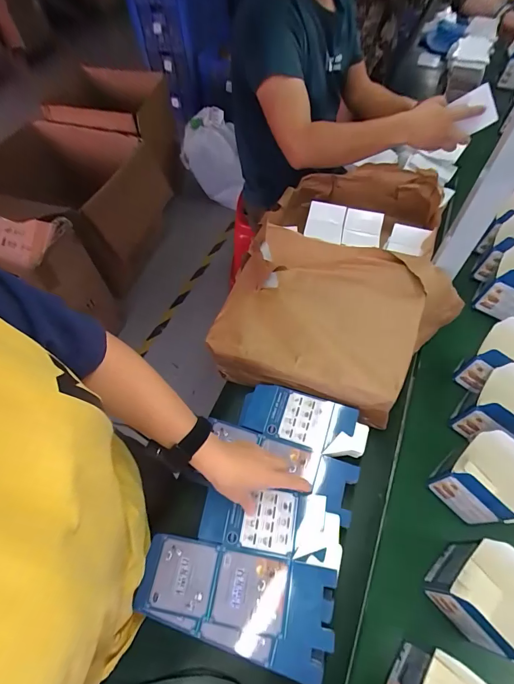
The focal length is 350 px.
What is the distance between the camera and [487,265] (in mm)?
713

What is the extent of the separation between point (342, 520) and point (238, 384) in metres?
0.27

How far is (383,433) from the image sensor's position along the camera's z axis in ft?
1.91

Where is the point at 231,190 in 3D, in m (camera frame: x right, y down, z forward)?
(-0.131, -0.772, 1.766)

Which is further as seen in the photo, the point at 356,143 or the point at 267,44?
the point at 267,44

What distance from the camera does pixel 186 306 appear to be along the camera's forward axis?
1581 millimetres

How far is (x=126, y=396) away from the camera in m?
0.40

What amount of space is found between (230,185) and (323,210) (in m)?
1.18

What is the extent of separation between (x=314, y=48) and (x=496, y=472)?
0.93 metres

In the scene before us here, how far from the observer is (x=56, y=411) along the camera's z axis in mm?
245

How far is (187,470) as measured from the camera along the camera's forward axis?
558 millimetres

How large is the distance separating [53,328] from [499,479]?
0.61 metres

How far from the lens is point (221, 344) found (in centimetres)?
58.6

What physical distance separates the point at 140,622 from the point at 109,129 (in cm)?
156.7

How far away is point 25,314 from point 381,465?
51.8 cm

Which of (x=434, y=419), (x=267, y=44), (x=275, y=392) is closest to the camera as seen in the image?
(x=275, y=392)

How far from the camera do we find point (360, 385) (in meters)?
0.52

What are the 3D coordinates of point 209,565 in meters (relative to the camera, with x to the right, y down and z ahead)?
(-0.061, 0.283, 0.451)

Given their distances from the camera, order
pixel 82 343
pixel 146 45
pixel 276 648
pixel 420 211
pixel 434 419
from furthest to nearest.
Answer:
pixel 146 45
pixel 420 211
pixel 434 419
pixel 276 648
pixel 82 343

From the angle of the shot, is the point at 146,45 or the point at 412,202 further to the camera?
the point at 146,45

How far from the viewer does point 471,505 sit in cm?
48.8

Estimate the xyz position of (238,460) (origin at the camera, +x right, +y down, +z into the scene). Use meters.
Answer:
(-0.023, 0.145, 0.433)

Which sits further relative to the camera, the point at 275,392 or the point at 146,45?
the point at 146,45
